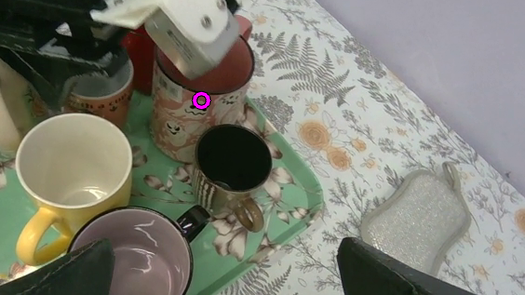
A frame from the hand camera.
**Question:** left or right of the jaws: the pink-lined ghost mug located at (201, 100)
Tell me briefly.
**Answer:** Left, as far as I can tell.

